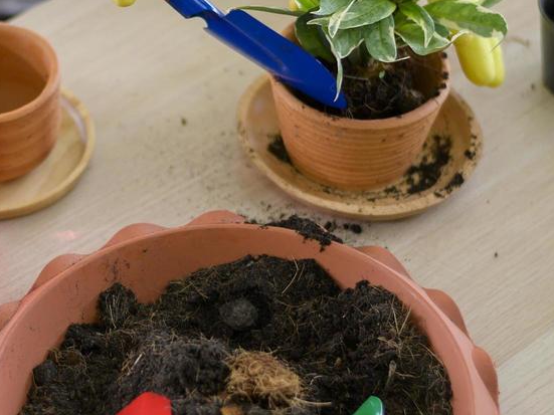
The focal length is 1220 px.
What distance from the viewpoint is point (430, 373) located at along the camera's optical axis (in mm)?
863

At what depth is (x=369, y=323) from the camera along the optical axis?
89 cm

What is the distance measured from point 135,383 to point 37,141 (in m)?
0.27

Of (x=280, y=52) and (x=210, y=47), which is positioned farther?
(x=210, y=47)

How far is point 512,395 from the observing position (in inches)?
36.5

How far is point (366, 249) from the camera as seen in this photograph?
3.17 ft

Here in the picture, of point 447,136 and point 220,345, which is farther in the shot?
point 447,136

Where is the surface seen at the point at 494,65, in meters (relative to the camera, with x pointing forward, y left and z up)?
(1.10, -0.19, 0.13)

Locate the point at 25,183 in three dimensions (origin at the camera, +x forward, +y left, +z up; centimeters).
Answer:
(104, 22, 2)

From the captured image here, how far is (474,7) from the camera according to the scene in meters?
0.97

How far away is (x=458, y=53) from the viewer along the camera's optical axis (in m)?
1.10

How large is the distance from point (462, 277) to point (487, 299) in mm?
28

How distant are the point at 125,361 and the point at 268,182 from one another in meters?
0.25

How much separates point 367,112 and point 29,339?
0.34m

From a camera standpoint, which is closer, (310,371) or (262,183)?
(310,371)

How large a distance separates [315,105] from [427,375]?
0.26 m

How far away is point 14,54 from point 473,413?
0.50 meters

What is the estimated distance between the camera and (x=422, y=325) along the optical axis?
897mm

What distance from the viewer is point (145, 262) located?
3.07 feet

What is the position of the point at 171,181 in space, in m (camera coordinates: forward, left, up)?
(1.06, 0.09, 0.02)

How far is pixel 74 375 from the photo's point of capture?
871mm
